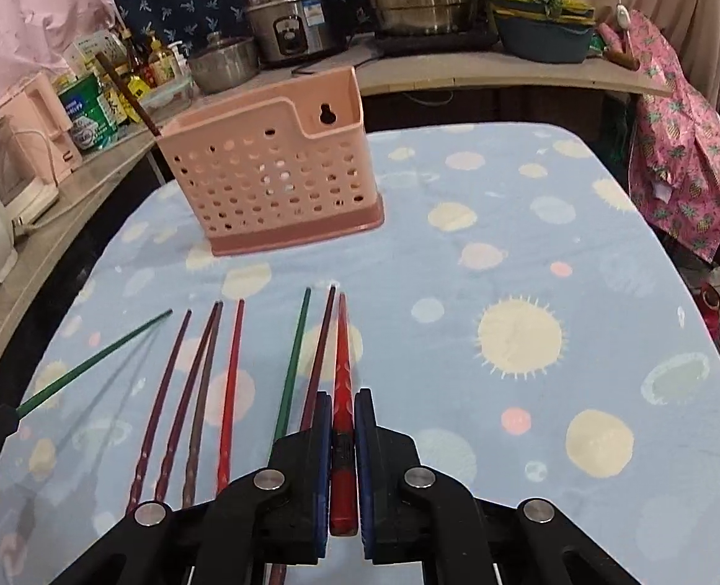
- Quick one: the spot at [501, 171] nearer the lens than the spot at [93, 77]? Return a boolean.
= true
- Quick one: the spot at [591, 209] nearer the lens than the spot at [430, 407]? Return a boolean.
= false
- Quick one: the spot at [267, 52] nearer the lens than the spot at [271, 410]? Return a boolean.
= false
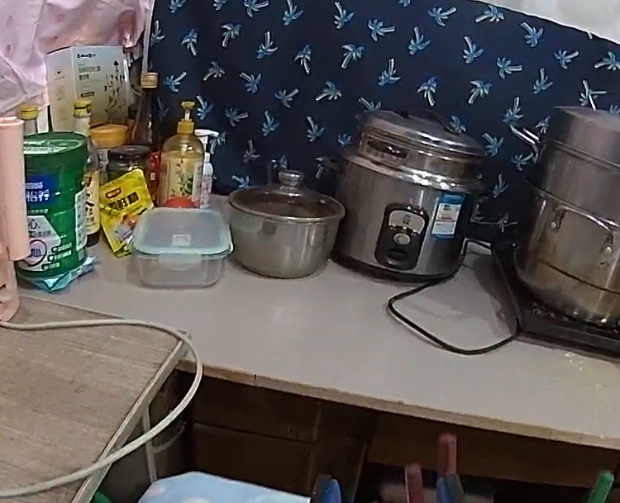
- Quick one: the spot at [548, 221] nearer the lens than the spot at [262, 54]? Return a boolean.
= true
- Quick one: the spot at [302, 333] nearer the lens than the spot at [21, 424]? Return a boolean.
= false
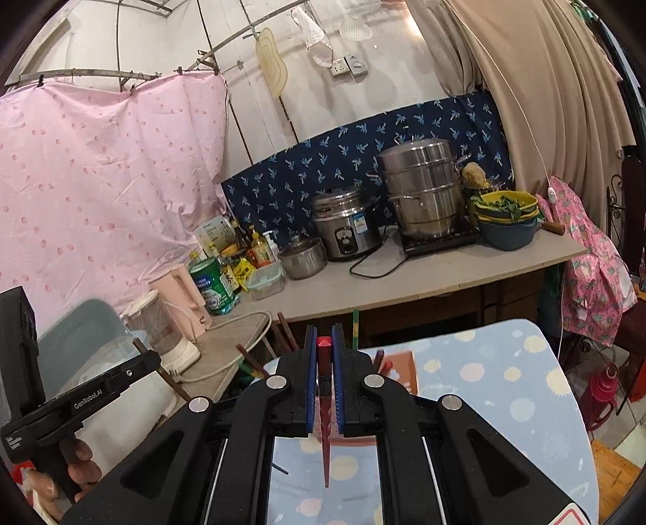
- Quick one: the spot at [391, 406] nearer the lens than the spotted blue cloth seen at [525, 388]? Return a boolean.
= true
- Quick one: the spot at [529, 351] nearer the lens than the spot at [124, 186]? Return a boolean.
= true
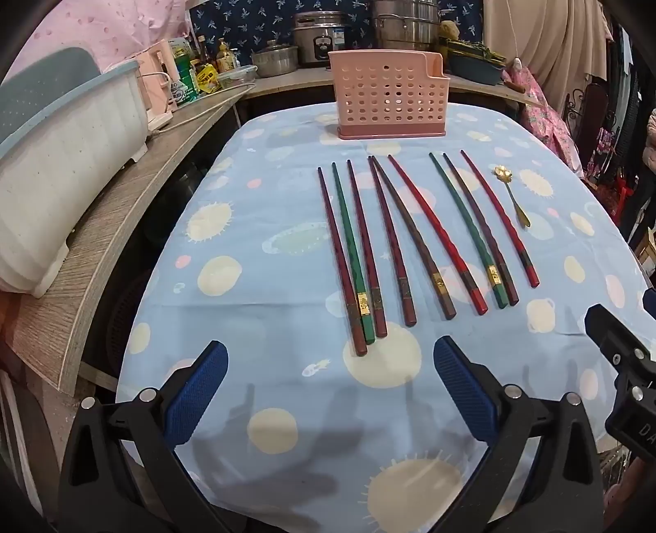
- Quick one: the spot at [183, 85] nearer the lens than the small gold spoon seen at [513, 195]? Return a boolean.
= false
- Quick one: the blue patterned tablecloth seen at [287, 410] nearer the lens than the wooden counter seen at [123, 197]? Return a boolean.
= true
